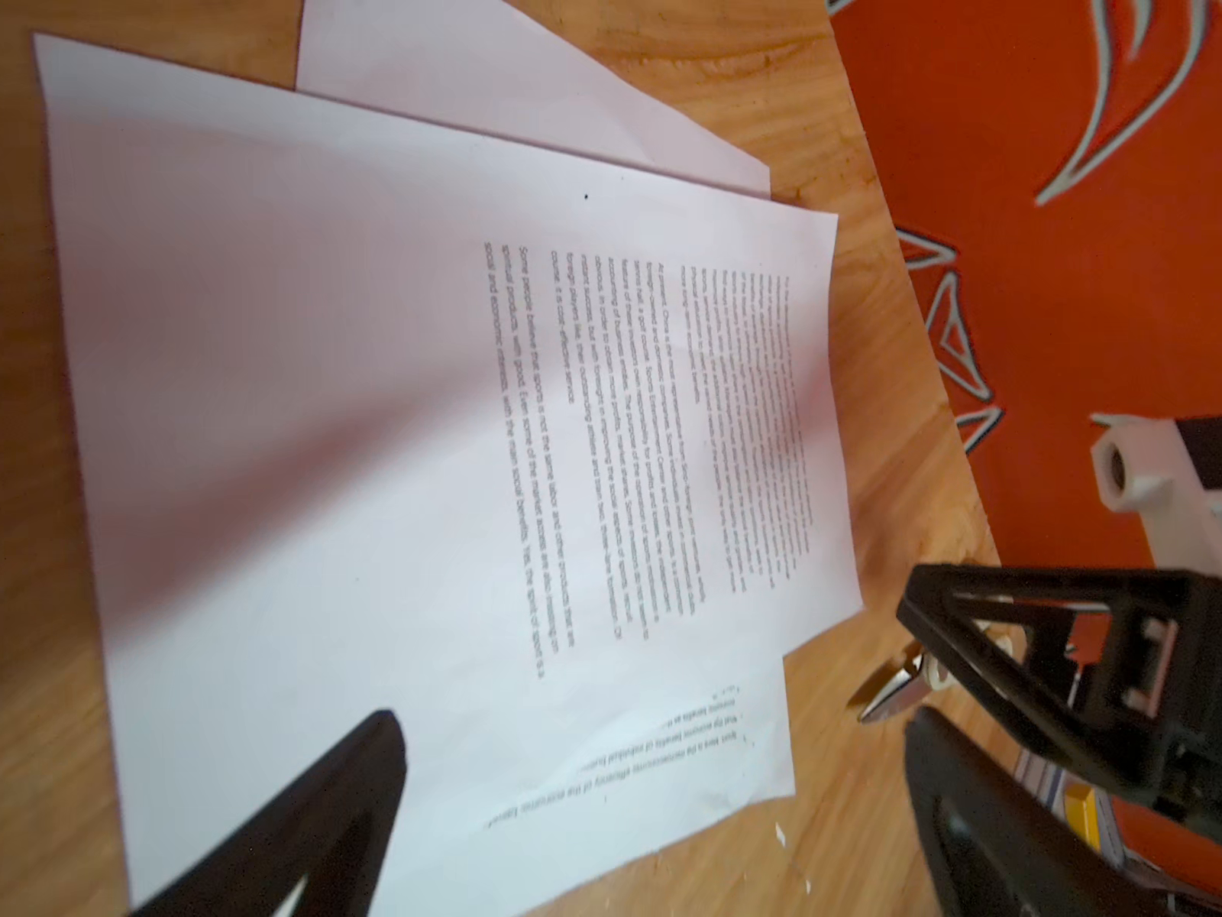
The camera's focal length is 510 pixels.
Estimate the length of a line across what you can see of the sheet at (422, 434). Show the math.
Real span ≈ 28.9 cm
Edge pixels: (82, 469), (830, 394)
Span in pixels = sqrt((830 - 82)^2 + (469 - 394)^2) = 752 px
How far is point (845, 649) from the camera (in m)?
0.281
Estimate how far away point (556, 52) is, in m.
0.203
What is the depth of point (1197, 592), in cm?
14.6
